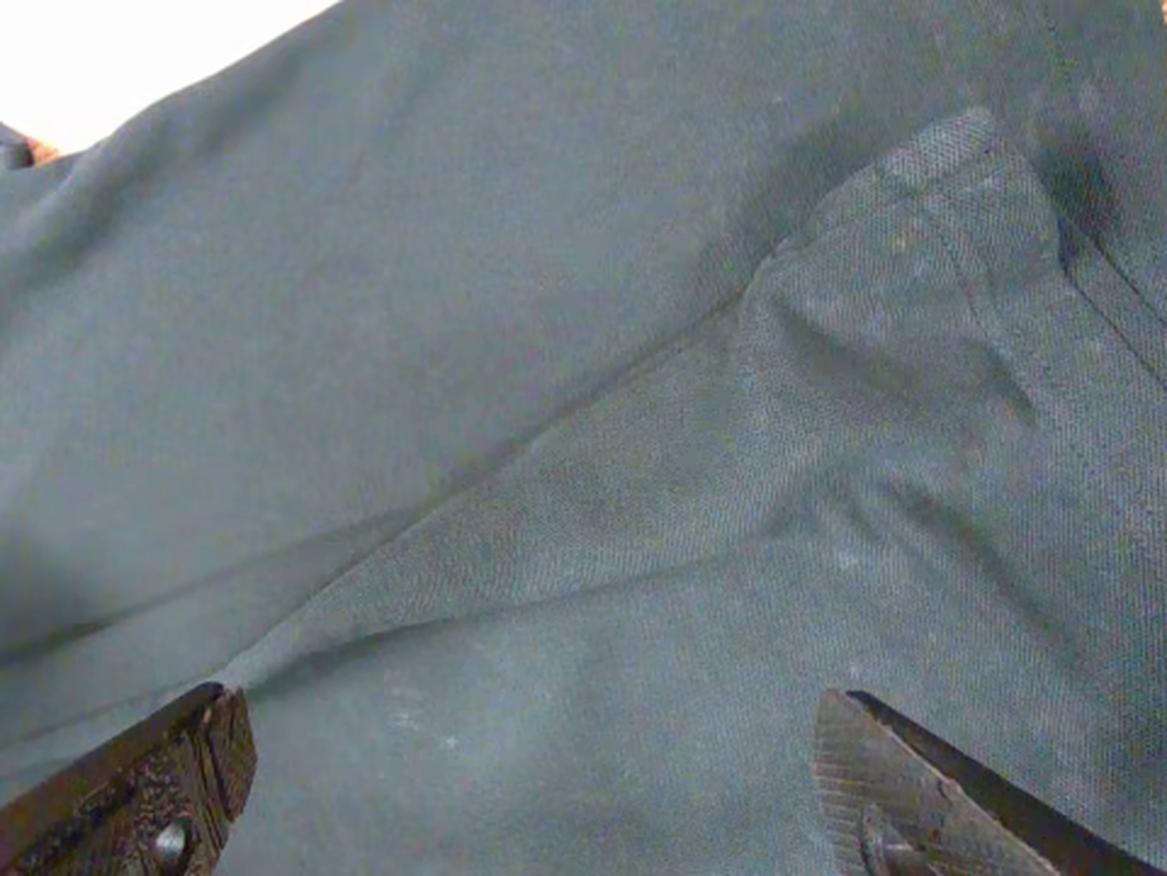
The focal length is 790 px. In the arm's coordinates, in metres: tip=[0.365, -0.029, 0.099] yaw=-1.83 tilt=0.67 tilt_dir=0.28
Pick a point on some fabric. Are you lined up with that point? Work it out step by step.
Fabric: at (601, 373)
Spot straight below the gripper: (697, 631)
Gap right in the image ~ -0.025 m
Gap up in the image ~ 0.067 m
Image right, in the arm's axes = (cos(yaw), sin(yaw)) = (cos(-1.83), sin(-1.83)) = (-0.256, -0.967)
Image up, in the arm's axes = (-sin(yaw), cos(yaw)) = (0.967, -0.256)
Move = gap right * image right + gap up * image up = -0.025 * (-0.256, -0.967) + 0.067 * (0.967, -0.256) = (0.071, 0.007) m
Goal = tip + move = (0.365, -0.029) + (0.071, 0.007) = (0.436, -0.022) m
Distance to move = sqrt(0.071**2 + 0.007**2) = 0.071 m
Lined up (within 0.02 m)? 0.071 >= 0.02, so no
